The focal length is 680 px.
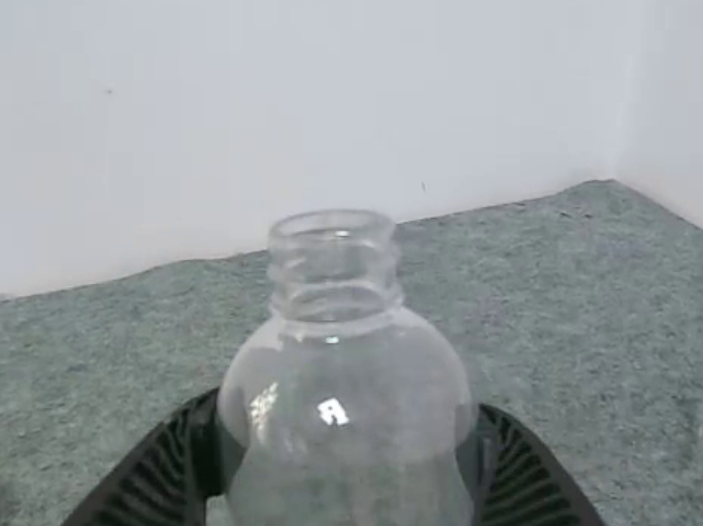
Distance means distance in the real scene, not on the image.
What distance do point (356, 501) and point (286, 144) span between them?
432 mm

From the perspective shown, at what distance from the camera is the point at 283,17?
1.562 feet

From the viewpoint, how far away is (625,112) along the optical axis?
0.639m

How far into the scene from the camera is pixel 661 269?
0.508 m

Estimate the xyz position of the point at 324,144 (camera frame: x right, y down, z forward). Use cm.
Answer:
(-2.1, -9.2, 53.3)

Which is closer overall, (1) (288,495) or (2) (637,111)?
(1) (288,495)

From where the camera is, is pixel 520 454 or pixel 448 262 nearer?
pixel 520 454

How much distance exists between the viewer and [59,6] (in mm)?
422

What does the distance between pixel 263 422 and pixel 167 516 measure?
23 millimetres

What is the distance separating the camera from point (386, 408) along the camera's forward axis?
0.362 ft

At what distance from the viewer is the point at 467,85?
0.559m

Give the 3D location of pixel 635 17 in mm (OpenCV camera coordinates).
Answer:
(247, -213, 593)

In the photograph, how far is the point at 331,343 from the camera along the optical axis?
11.4 cm

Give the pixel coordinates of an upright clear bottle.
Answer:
[336,289]

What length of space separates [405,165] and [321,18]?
0.141 metres

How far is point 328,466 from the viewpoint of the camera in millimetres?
110

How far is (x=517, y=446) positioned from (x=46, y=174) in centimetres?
43.3

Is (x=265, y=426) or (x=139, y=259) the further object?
(x=139, y=259)
